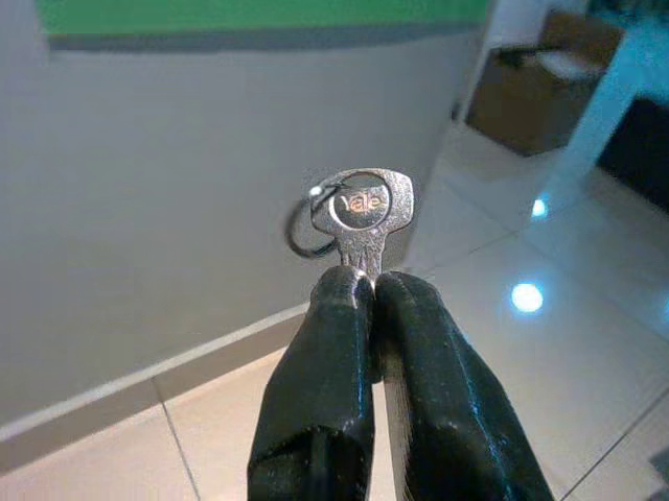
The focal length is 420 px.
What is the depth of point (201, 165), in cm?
54.1
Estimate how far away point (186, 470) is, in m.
0.716
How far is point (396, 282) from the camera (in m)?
0.087
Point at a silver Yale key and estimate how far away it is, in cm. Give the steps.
Pixel: (359, 216)
Edges: (338, 249), (384, 169)
Size in the image = √((384 − 338)² + (249 − 169)²) = 92 px
Physical size ≈ 2.8 cm
Depth = focal length × physical size / size in the image = 420 × 2.8 / 92 = 12.8 cm
